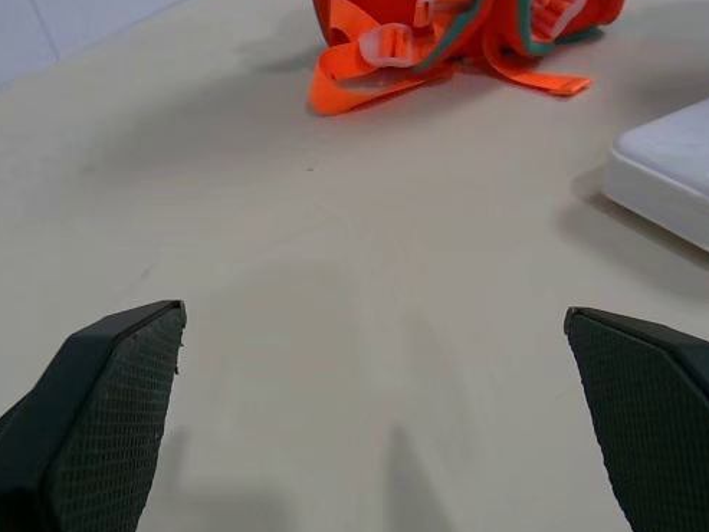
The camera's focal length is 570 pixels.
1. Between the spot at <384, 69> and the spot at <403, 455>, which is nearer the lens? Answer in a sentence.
That would be the spot at <403, 455>.
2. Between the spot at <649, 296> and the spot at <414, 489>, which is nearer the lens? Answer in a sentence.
That would be the spot at <414, 489>.
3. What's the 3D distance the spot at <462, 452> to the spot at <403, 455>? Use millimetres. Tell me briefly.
Just about 19 mm.
